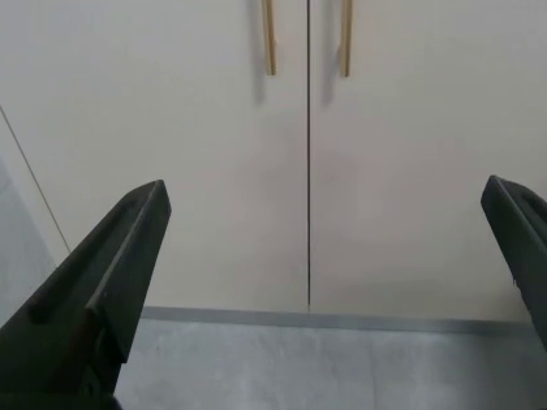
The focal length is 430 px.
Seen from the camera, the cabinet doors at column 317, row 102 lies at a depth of 19.9 in.
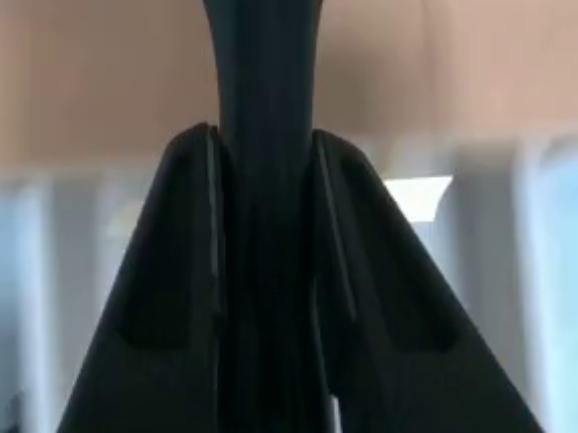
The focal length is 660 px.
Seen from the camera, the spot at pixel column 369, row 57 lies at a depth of 7.4 in.
